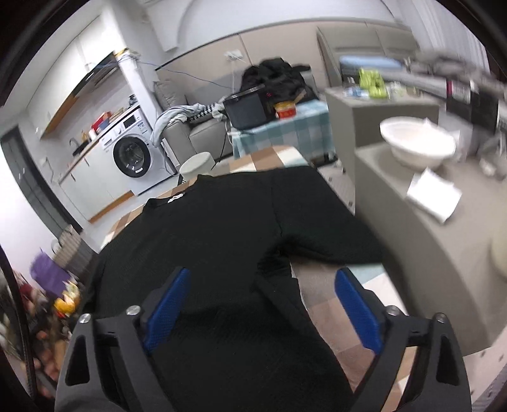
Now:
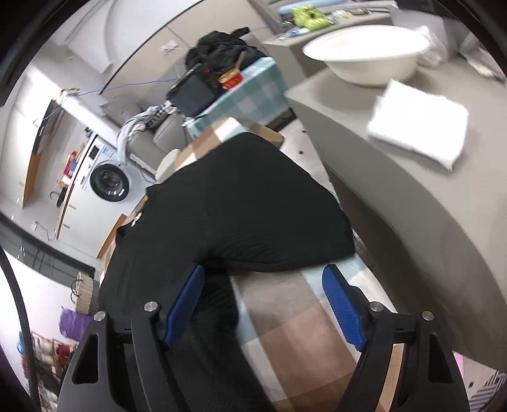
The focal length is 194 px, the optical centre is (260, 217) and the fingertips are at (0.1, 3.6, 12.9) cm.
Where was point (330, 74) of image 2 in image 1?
[387, 148]
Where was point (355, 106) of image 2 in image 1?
[400, 177]
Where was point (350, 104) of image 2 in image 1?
[397, 175]
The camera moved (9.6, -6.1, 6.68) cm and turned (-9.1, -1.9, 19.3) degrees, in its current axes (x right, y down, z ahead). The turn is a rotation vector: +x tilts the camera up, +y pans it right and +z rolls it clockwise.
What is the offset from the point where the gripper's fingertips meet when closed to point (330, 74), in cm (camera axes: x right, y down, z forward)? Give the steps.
Match in image 1: (387, 148)
Lens distortion: too large to triangulate
Depth ≈ 20.1 cm
Right of the camera ≈ 9.7 cm
Down from the camera ≈ -19.8 cm
From the fingertips = (right, down, depth) − fingertips = (9.7, -19.8, 20.1) − (0.1, 3.6, 12.9) = (9.6, -23.4, 7.2) cm
Between the fingers? no
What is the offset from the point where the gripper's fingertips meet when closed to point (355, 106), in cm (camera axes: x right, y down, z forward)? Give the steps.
Match in image 1: (400, 177)
Lens distortion: too large to triangulate
Depth ≈ 15.7 cm
Right of the camera ≈ 9.7 cm
Down from the camera ≈ -11.4 cm
From the fingertips = (right, down, depth) − fingertips = (9.7, -11.4, 15.7) − (0.1, 3.6, 12.9) = (9.6, -15.0, 2.8) cm
Between the fingers? no
